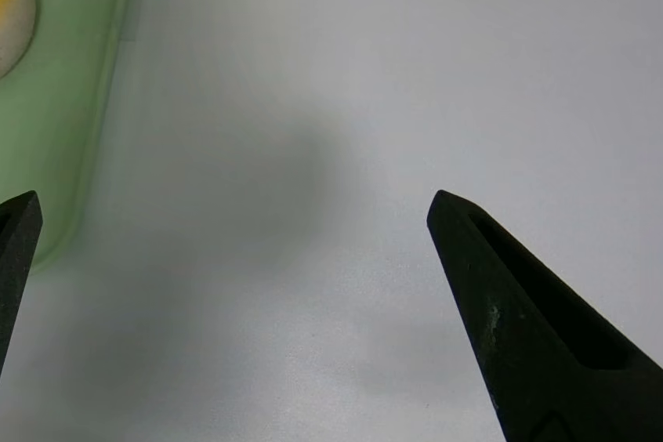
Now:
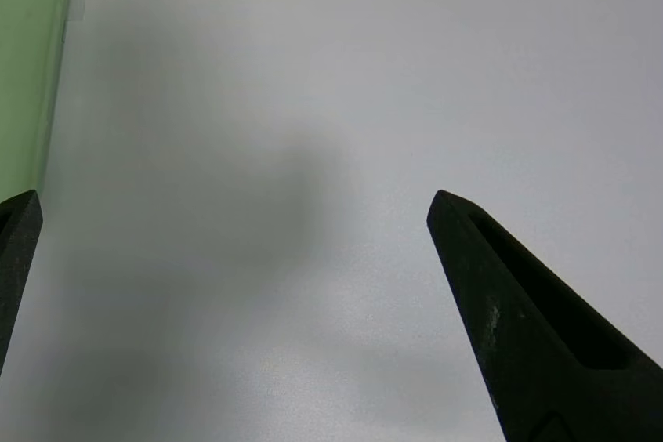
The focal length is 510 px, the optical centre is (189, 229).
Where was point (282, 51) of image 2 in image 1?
[341, 90]
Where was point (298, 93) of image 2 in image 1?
[354, 136]
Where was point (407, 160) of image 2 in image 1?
hidden
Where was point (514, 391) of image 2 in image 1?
on the gripper
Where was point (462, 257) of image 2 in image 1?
on the gripper
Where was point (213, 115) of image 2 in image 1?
[264, 152]
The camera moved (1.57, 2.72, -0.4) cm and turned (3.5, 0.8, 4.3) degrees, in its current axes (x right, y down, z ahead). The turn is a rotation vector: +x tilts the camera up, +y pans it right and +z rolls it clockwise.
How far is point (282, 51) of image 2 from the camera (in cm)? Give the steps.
In image 1: (341, 90)
Lens distortion: small
With the camera's turn undone = (341, 90) rotated by (-3.5, -0.8, -4.3) degrees = (322, 113)
Shift in y = 113 − 51 = 62 px
Pixels from centre = 113 − 229 = -116 px
Depth = (focal length × move down − pixels from centre × move ahead) / shift = (510 × 2.72 − (-116) × (-0.4)) / 62 = (1387.2 − 46.4) / 62 = 1340.8 / 62 = 21.6 cm
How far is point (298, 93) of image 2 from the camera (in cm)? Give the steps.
In image 1: (354, 136)
Lens distortion: small
With the camera's turn undone = (354, 136) rotated by (-3.5, -0.8, -4.3) degrees = (338, 157)
Shift in y = 157 − 93 = 64 px
Pixels from centre = 157 − 229 = -72 px
Depth = (focal length × move down − pixels from centre × move ahead) / shift = (510 × 2.72 − (-72) × (-0.4)) / 64 = (1387.2 − 28.8) / 64 = 1358.4 / 64 = 21.2 cm
